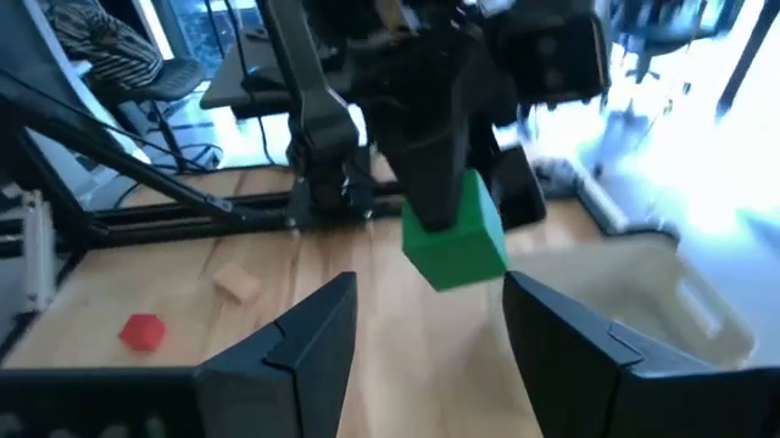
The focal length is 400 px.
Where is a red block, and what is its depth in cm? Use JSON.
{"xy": [141, 335], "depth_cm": 42.0}
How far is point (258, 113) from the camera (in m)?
0.851
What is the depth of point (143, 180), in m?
0.504
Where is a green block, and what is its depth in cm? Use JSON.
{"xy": [456, 256], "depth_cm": 15.8}
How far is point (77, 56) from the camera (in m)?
1.553
